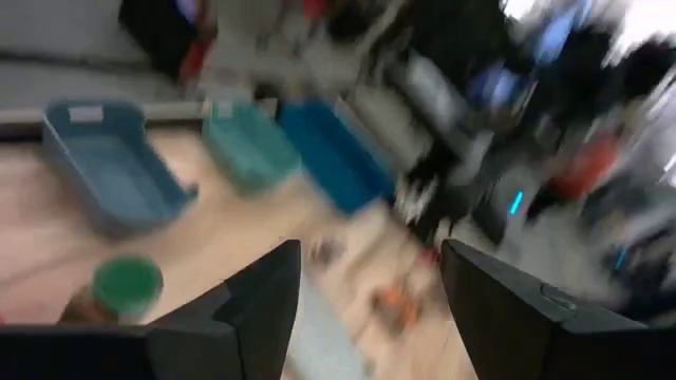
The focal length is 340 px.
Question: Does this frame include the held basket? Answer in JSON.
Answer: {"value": false}

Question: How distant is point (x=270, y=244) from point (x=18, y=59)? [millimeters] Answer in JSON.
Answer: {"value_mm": 1634}

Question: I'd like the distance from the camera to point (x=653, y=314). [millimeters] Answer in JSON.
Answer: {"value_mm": 605}

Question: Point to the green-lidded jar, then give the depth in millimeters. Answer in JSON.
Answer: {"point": [128, 285], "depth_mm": 232}

